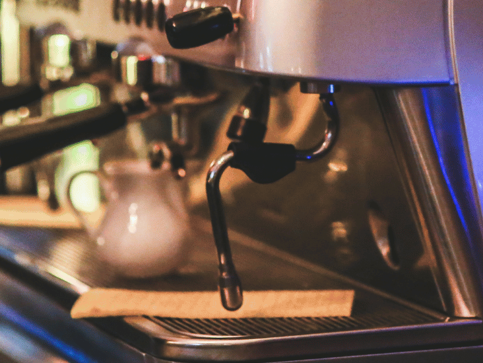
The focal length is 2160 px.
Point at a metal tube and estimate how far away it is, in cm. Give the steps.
Pixel: (223, 235)
Opposite edges: (216, 158), (230, 310)
Size in the image = √((230 - 216)² + (310 - 158)²) = 153 px
Actual size ≈ 11.9 cm
Depth = focal length × actual size / size in the image = 2160 × 11.9 / 153 = 168.0 cm
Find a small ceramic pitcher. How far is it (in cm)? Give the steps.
Pixel: (133, 217)
Opposite edges: (85, 172), (181, 264)
Size in the image = √((181 - 85)² + (264 - 172)²) = 133 px
Actual size ≈ 11.4 cm
Depth = focal length × actual size / size in the image = 2160 × 11.4 / 133 = 185.1 cm
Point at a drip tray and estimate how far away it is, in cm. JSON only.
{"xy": [204, 335], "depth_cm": 164.0}
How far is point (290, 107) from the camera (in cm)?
183.7
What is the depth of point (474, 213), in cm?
164.8
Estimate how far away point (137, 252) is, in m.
1.818
